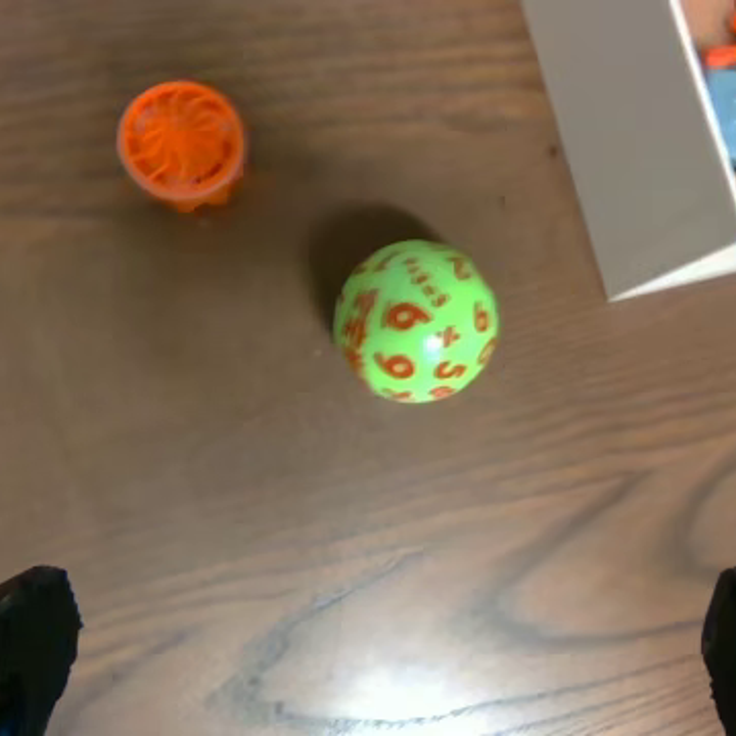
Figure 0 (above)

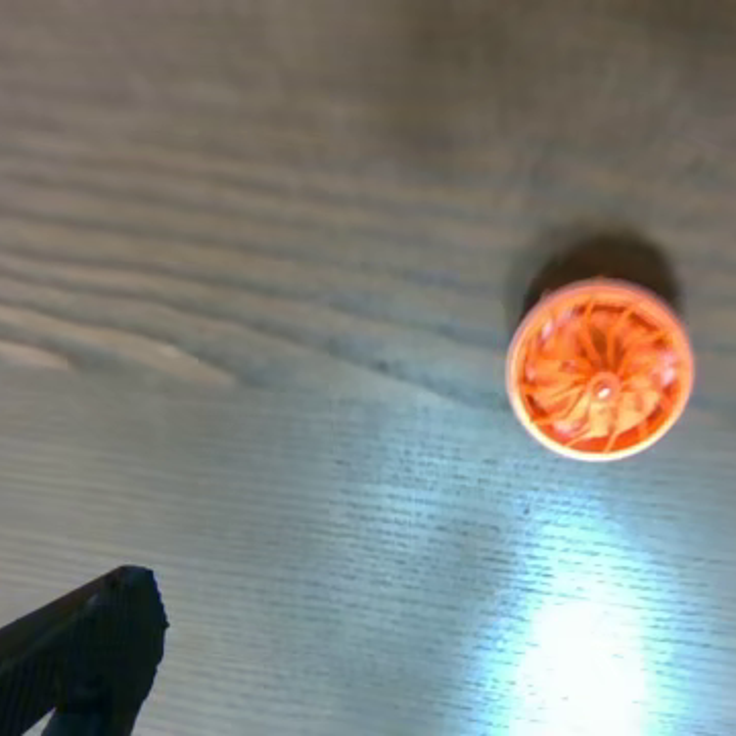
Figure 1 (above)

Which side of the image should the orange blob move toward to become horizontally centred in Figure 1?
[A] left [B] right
A
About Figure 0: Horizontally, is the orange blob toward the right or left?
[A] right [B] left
B
